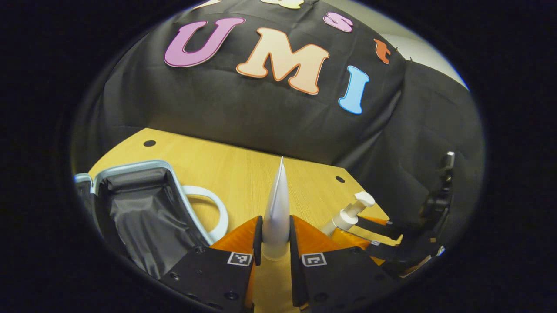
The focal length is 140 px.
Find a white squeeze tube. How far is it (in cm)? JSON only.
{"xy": [275, 231], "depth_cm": 10.1}
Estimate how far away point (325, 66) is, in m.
0.41
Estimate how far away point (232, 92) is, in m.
0.42
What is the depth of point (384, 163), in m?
0.63
